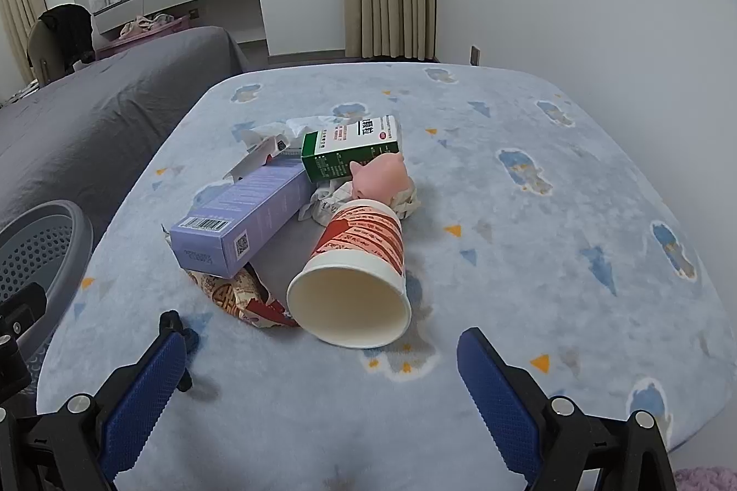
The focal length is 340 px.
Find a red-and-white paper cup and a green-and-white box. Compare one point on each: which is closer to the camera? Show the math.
Red-and-white paper cup: pixel (348, 297), depth ≈ 18.9 cm
Green-and-white box: pixel (330, 150), depth ≈ 25.6 cm
Comparison: 18.9 < 25.6
Closer to the camera: red-and-white paper cup
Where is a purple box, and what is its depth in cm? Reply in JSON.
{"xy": [223, 232], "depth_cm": 19.1}
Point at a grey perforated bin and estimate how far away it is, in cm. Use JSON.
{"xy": [43, 247], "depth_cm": 38.1}
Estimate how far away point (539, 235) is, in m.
0.259
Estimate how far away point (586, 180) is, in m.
0.306
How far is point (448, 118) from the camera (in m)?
0.408
